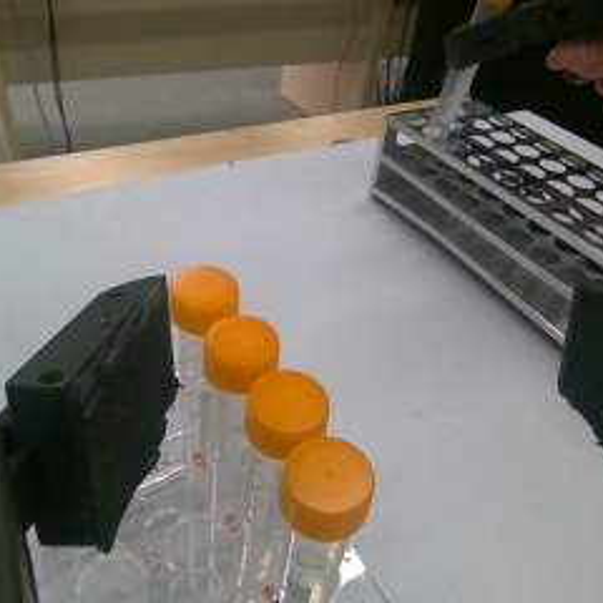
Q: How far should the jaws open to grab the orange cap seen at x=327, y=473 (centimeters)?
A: The orange cap seen at x=327, y=473: about 2.0 cm.
